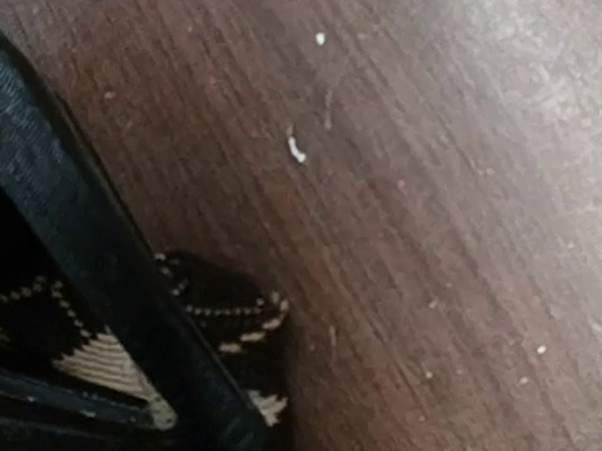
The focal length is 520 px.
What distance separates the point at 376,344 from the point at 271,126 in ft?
0.154

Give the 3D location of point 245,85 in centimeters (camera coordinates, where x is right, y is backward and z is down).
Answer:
(-1.2, -10.5, -2.9)

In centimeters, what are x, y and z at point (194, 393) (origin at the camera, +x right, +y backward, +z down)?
(-1.6, -7.4, 2.5)

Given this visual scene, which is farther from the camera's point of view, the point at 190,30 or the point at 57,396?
the point at 190,30

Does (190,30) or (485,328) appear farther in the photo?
(190,30)

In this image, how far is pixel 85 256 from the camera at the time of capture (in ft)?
0.209

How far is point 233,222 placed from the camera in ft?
0.340

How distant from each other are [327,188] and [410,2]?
41mm

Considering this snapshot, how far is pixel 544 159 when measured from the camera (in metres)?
0.086

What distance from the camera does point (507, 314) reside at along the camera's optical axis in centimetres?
8.7

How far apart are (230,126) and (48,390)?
0.061 meters

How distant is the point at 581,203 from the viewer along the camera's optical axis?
0.275ft

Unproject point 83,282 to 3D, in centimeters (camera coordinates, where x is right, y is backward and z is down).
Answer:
(-2.9, -6.4, 0.7)

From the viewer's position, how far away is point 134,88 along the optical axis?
0.113 m

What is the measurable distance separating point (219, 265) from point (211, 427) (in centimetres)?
3.7

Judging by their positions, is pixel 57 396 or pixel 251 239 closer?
pixel 57 396

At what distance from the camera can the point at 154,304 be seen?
2.71 inches

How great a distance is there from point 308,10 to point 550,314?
0.249 ft

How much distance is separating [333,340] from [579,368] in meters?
0.047

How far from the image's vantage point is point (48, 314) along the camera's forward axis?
88 mm

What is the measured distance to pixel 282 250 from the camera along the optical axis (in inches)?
3.94
